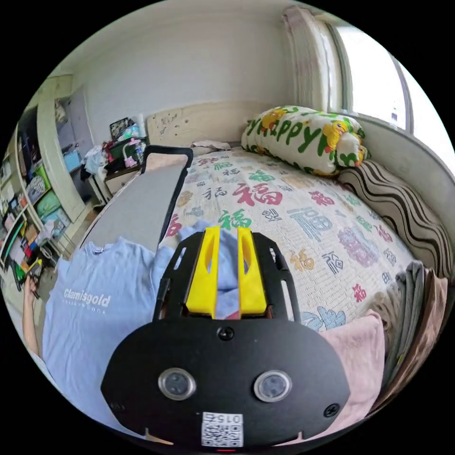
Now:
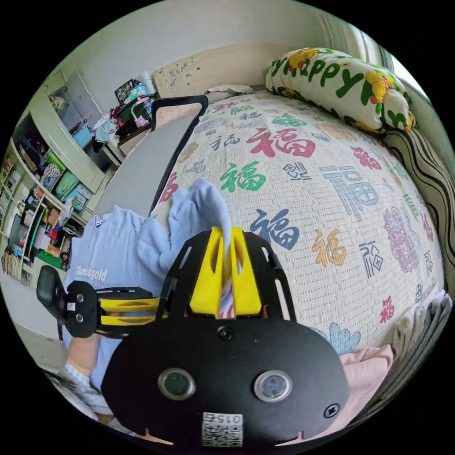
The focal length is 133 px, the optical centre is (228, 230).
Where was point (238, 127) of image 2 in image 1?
[223, 182]
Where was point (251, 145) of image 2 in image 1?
[237, 197]
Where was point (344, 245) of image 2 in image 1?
[311, 257]
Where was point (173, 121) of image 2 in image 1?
[162, 168]
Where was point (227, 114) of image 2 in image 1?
[211, 169]
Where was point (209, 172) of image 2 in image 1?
[207, 216]
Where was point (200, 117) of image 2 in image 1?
[187, 169]
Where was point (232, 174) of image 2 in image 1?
[227, 218]
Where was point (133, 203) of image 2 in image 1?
[135, 236]
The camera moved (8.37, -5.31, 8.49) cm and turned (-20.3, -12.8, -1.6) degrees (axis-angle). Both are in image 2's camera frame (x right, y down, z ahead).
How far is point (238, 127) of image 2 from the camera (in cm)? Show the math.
In image 1: (223, 182)
Lens distortion: too large to triangulate
Depth: about 46.0 cm
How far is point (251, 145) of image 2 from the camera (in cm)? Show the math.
In image 1: (237, 197)
Lens distortion: too large to triangulate
Depth: about 36.6 cm
